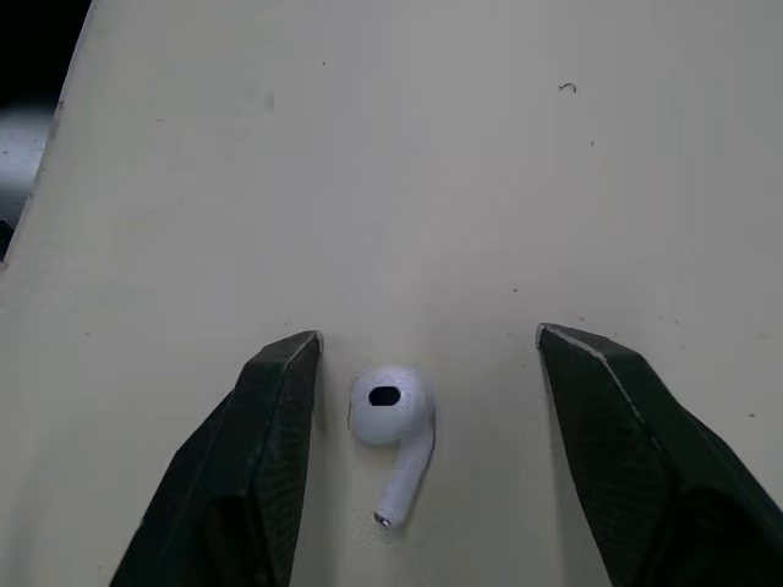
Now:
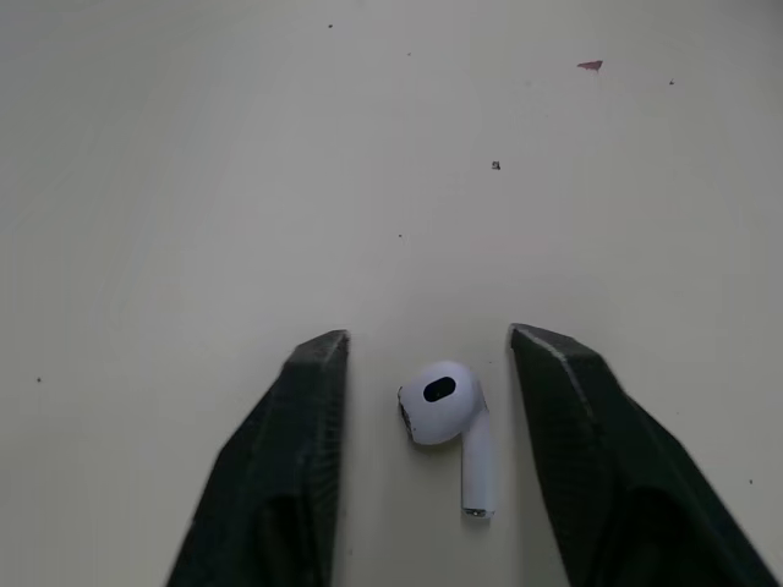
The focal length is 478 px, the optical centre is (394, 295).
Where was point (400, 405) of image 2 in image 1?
moved
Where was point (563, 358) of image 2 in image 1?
on the gripper
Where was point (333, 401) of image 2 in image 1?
on the gripper
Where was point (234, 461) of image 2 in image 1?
on the gripper
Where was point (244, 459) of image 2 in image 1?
on the gripper
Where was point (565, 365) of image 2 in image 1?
on the gripper
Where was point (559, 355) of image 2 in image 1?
on the gripper
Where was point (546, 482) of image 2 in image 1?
on the gripper
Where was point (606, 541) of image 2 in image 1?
on the gripper
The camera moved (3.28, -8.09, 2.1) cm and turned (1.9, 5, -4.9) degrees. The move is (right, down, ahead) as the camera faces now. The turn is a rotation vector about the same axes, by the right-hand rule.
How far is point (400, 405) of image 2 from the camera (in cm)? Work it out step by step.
Same point in image 1: it moved, so can't triangulate
Depth by eye ≈ 9.7 cm
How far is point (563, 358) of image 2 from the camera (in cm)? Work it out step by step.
Same point in image 1: it moves with the camera, so can't triangulate
Depth by eye ≈ 7.5 cm
